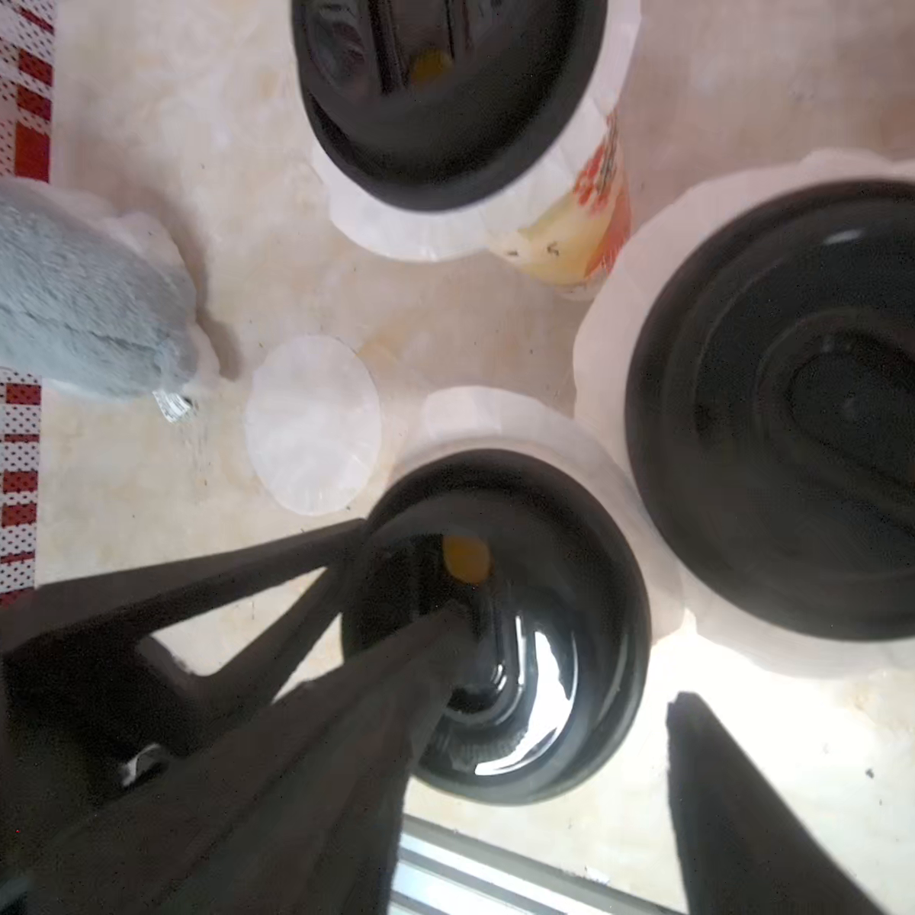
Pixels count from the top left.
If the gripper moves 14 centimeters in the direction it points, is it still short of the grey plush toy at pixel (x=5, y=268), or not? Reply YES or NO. YES
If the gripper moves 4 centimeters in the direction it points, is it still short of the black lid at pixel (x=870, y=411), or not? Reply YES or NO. NO
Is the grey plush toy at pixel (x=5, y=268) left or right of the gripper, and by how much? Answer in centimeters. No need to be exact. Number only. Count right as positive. -31
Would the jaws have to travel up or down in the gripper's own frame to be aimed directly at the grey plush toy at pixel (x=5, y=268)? up
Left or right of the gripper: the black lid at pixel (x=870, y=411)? right
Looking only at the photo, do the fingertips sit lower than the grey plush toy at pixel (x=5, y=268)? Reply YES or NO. YES
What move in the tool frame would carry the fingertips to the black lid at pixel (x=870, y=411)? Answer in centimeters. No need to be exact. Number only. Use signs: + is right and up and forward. (6, 5, 3)
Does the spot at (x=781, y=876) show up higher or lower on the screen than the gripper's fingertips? lower
